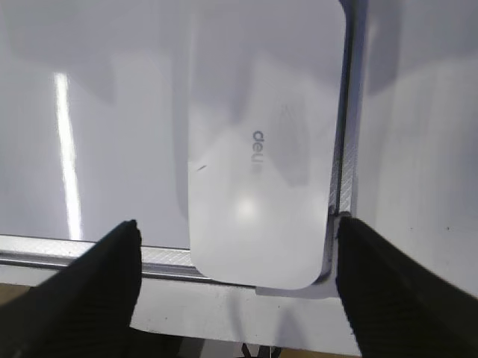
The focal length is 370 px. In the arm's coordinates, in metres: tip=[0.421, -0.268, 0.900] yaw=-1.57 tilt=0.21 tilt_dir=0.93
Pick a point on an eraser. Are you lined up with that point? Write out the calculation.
Eraser: at (261, 142)
Where the gripper would land: (251, 195)
Gap right in the picture ≈ 0.004 m
Gap up in the picture ≈ 0.024 m
Picture right, in the arm's axes = (cos(yaw), sin(yaw)) = (cos(-1.57), sin(-1.57)) = (0.001, -1.000)
Picture up, in the arm's axes = (-sin(yaw), cos(yaw)) = (1.000, 0.001)
Move = gap right * picture right + gap up * picture up = 0.004 * (0.001, -1.000) + 0.024 * (1.000, 0.001) = (0.024, -0.004) m
Goal = tip + move = (0.421, -0.268) + (0.024, -0.004) = (0.445, -0.272) m
Distance to move = sqrt(0.024^2 + (-0.004)^2) = 0.024 m
Lined up (within 0.02 m)? 0.024 >= 0.02, so no
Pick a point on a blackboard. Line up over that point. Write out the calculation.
Blackboard: at (98, 112)
Where the gripper would land: (251, 195)
Gap right in the picture ≈ -0.089 m
Gap up in the picture ≈ 0.028 m
Picture right, in the arm's axes = (cos(yaw), sin(yaw)) = (cos(-1.57), sin(-1.57)) = (0.001, -1.000)
Picture up, in the arm's axes = (-sin(yaw), cos(yaw)) = (1.000, 0.001)
Move = gap right * picture right + gap up * picture up = -0.089 * (0.001, -1.000) + 0.028 * (1.000, 0.001) = (0.028, 0.089) m
Goal = tip + move = (0.421, -0.268) + (0.028, 0.089) = (0.449, -0.179) m
Distance to move = sqrt(0.028^2 + 0.089^2) = 0.093 m
Already lined up (within 0.02 m)? 0.093 >= 0.02, so no
